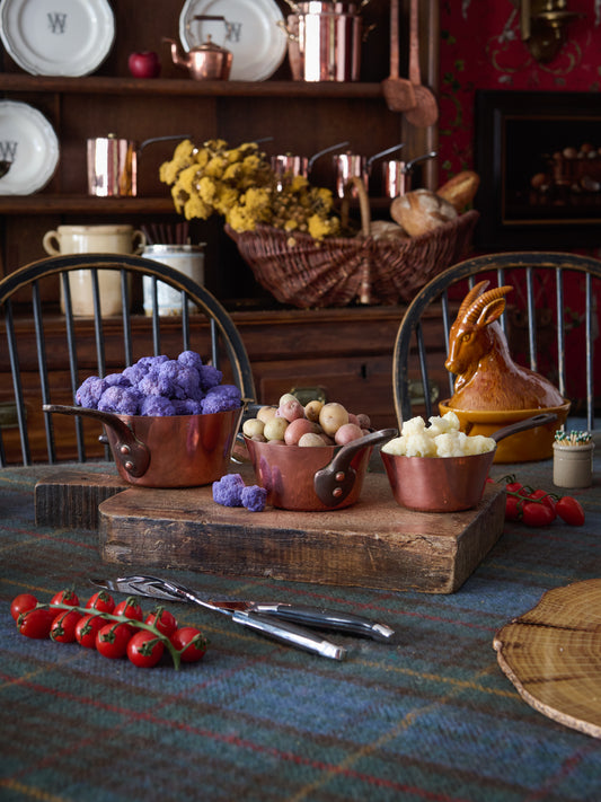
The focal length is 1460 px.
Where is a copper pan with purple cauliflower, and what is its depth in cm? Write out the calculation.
Position in the image: (164, 419)
Edges: (44, 405), (233, 437)
Size in pixels = sqrt((233 - 44)**2 + (437 - 405)**2) = 192 px
Physical size ~ 18.7 cm
Distance from the camera = focal length * physical size / size in pixels = 1460 * 18.7 / 192 = 142.2 cm
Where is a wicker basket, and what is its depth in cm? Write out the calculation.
Position in the image: (350, 261)
Edges: (250, 267), (465, 252)
Size in pixels = sqrt((465 - 250)**2 + (267 - 252)**2) = 216 px
Physical size ~ 43.8 cm
Distance from the camera = focal length * physical size / size in pixels = 1460 * 43.8 / 216 = 296.1 cm
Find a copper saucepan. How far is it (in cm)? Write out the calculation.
Position in the image: (167, 444)
Edges: (43, 408), (230, 454)
Size in pixels = sqrt((230 - 43)**2 + (454 - 408)**2) = 193 px
Physical size ~ 18.8 cm
Distance from the camera = focal length * physical size / size in pixels = 1460 * 18.8 / 193 = 142.2 cm
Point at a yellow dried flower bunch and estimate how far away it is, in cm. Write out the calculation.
Position in the image: (245, 191)
Edges: (164, 164), (337, 220)
Size in pixels = sqrt((337 - 164)**2 + (220 - 164)**2) = 182 px
Physical size ~ 37.4 cm
Distance from the camera = focal length * physical size / size in pixels = 1460 * 37.4 / 182 = 300.0 cm
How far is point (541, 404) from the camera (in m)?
1.66
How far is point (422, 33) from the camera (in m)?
3.29
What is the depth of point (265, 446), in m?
1.34
